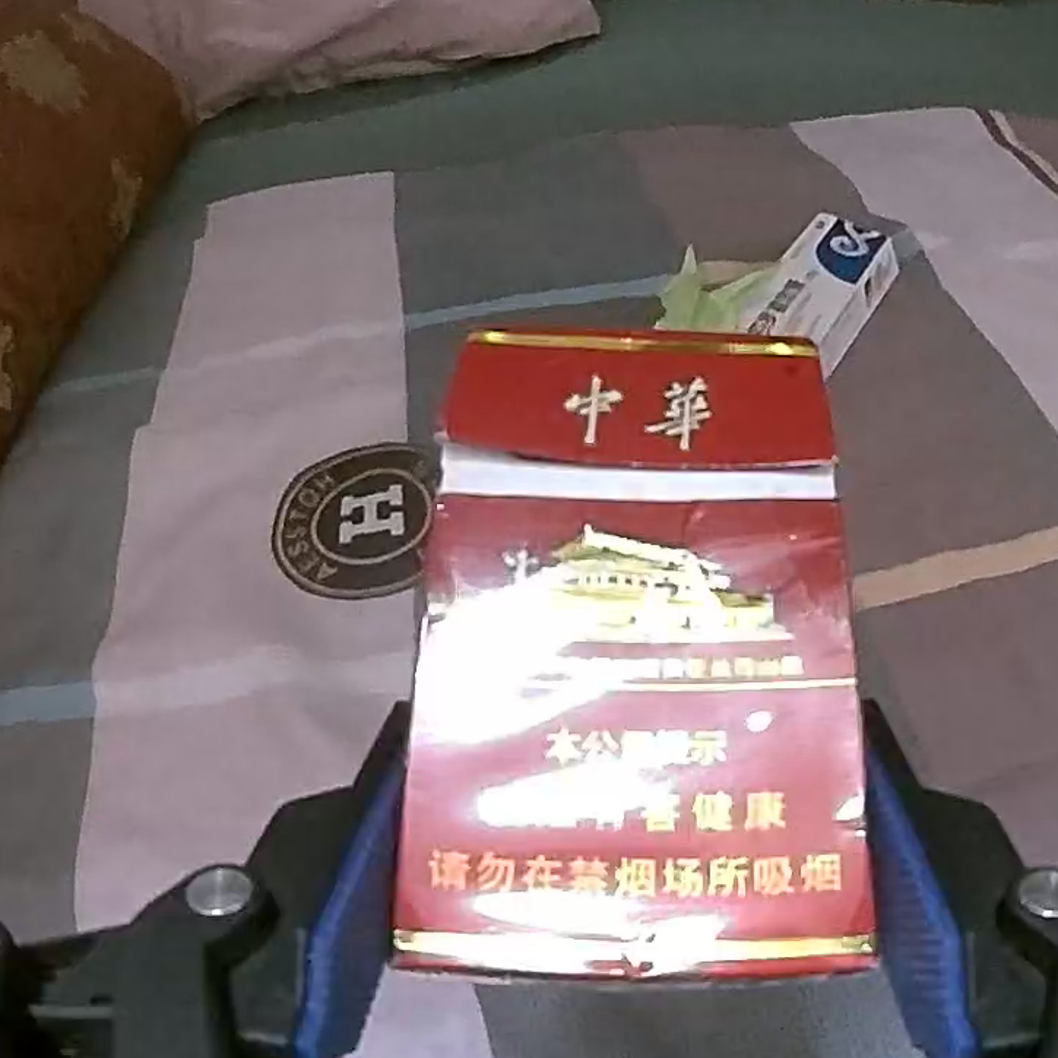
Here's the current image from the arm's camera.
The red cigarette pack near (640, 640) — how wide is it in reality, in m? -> Somewhere near 0.056 m.
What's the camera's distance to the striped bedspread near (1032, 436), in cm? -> 36.8 cm, roughly.
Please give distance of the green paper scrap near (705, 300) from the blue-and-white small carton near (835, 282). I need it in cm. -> I get 7.7 cm.
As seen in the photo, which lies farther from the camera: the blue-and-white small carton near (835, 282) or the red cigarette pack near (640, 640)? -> It would be the blue-and-white small carton.
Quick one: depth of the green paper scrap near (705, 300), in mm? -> Its depth is about 377 mm.
